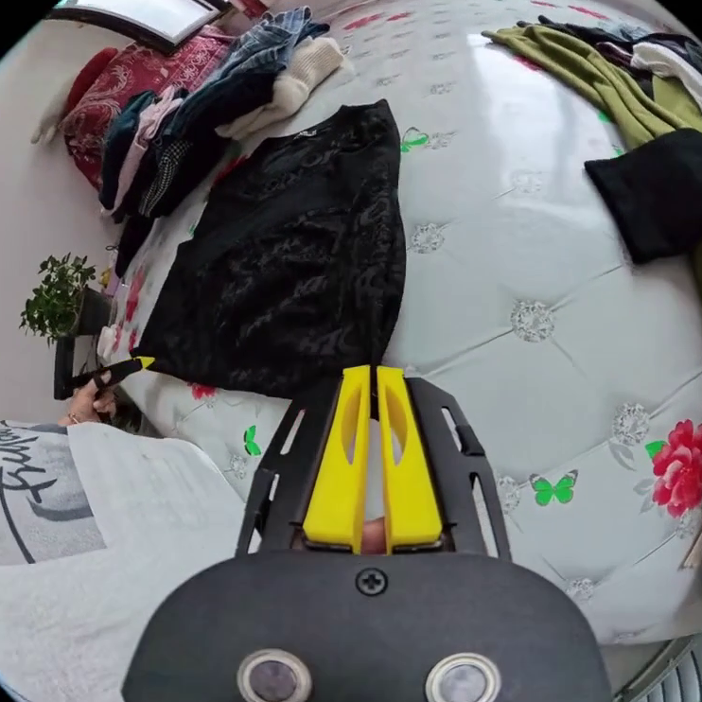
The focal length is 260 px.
Give the depth of the spot at pixel (239, 472) relative to the camera.
11.5in
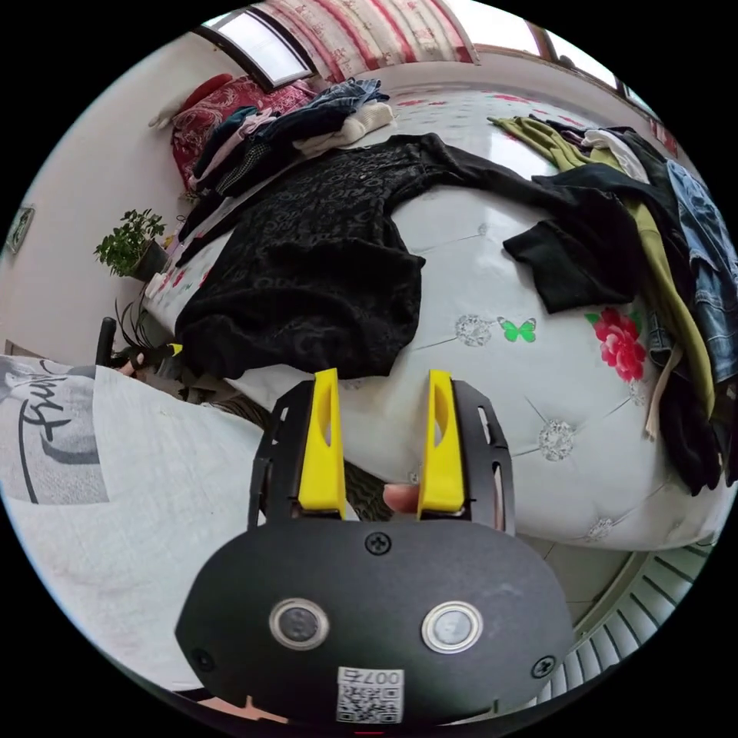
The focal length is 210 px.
Give the depth of the spot at pixel (318, 234) relative to the camera.
10.7in
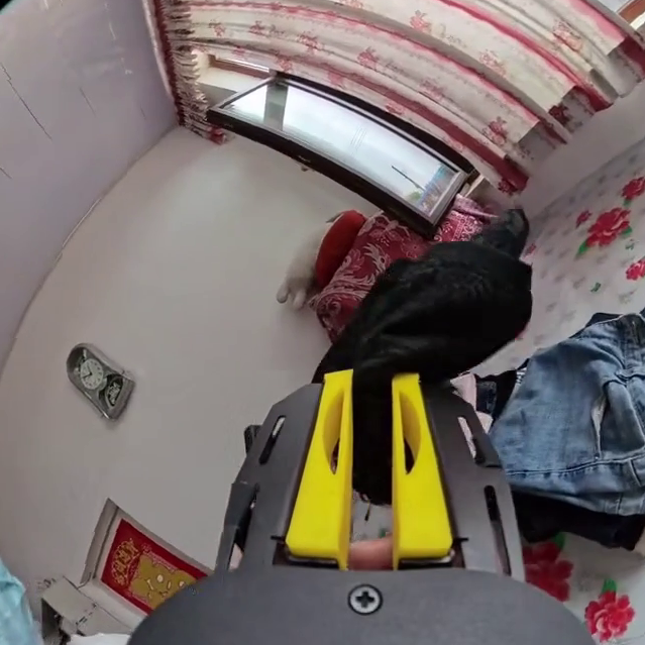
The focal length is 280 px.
Give the depth of the spot at pixel (251, 351) relative to the camera.
56.6in
